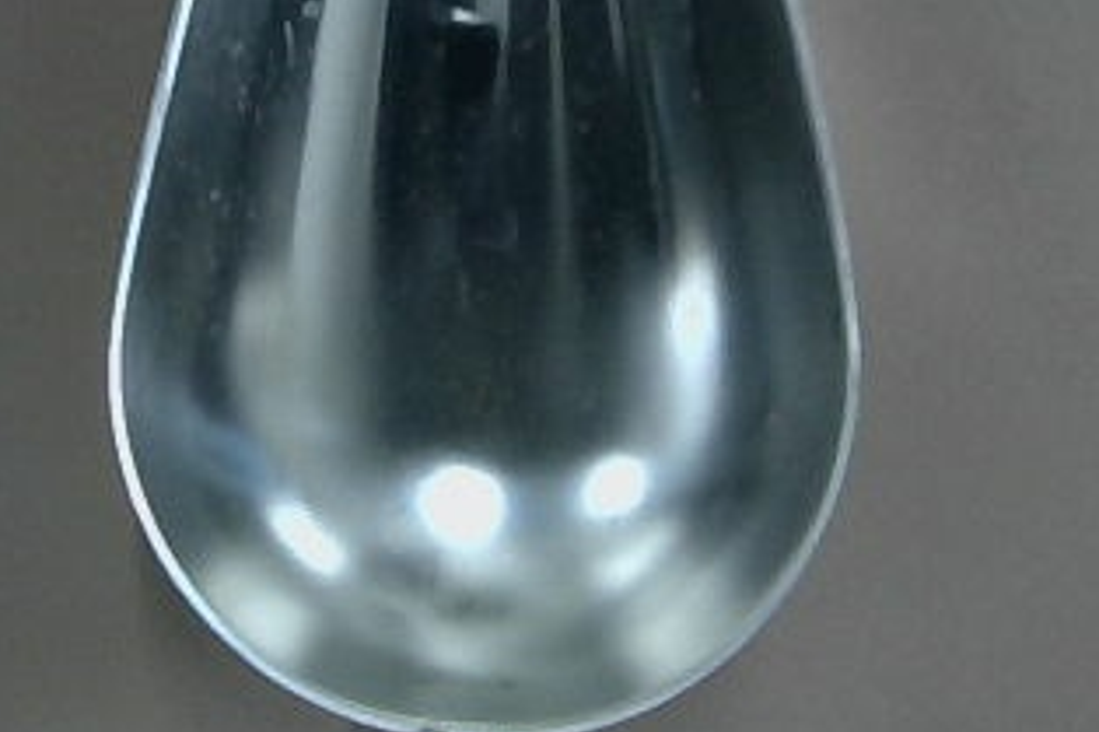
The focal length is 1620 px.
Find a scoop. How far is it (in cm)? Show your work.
Position in the image: (491, 344)
Endpoints: (113, 344), (855, 344)
Size in the image = 855 - 113 = 742 px
Physical size ~ 9.7 cm
Depth = focal length * physical size / size in the image = 1620 * 9.7 / 742 = 21.2 cm
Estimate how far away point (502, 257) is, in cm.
20.7
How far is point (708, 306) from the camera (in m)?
0.207
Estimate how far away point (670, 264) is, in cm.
20.6
